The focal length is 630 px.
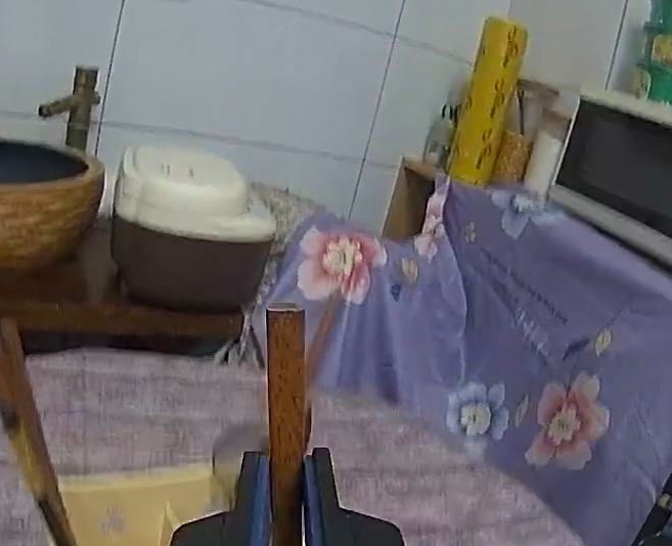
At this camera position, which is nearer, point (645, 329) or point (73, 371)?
point (73, 371)

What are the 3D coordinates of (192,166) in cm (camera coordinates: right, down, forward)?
(-20.5, -15.6, 88.2)

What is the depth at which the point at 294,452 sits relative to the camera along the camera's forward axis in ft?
0.37

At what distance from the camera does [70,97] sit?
3.302 feet

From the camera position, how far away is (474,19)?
141.0 centimetres

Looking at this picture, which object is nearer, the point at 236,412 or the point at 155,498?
the point at 155,498

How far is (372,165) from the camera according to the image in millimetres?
1449

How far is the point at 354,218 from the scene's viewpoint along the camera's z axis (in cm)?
148.5

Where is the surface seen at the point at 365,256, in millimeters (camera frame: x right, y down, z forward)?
(46, -26, 964)

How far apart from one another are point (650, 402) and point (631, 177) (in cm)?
41.3

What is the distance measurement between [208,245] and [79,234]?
229 millimetres

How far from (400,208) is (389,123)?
0.20 m

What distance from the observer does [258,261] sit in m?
0.89

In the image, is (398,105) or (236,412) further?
(398,105)

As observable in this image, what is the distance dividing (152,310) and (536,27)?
1.09m

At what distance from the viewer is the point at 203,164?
0.91 metres

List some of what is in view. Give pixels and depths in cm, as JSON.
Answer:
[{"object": "floral purple cloth", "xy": [573, 358], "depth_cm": 94.0}, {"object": "microwave", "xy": [654, 175], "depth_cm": 96.6}, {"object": "brown wooden chopstick", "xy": [286, 392], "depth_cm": 11.6}]

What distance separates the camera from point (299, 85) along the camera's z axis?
4.267 feet
